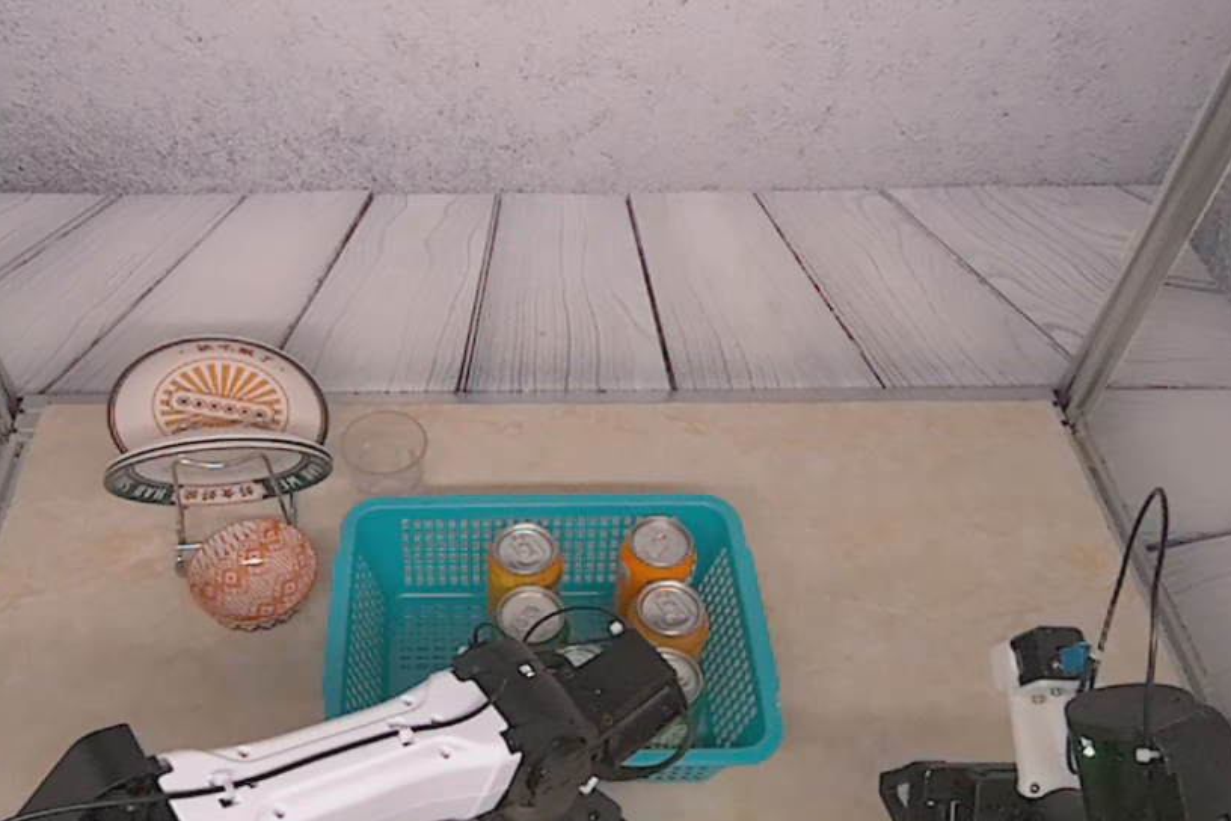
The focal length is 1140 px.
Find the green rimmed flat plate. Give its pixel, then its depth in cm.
(205, 470), 100.7 cm
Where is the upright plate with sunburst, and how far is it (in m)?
(193, 385), 1.031 m
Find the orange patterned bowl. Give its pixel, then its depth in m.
(252, 575), 1.077 m
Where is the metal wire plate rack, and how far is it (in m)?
(175, 483), 1.027 m
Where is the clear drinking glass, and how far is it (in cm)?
(385, 448), 113.5 cm
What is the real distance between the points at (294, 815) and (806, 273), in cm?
84.6
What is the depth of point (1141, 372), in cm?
117.9
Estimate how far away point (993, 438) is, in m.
1.211
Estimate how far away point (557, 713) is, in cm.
60.0
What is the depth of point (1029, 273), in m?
1.156
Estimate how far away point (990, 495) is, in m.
1.161
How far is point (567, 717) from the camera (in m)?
0.600
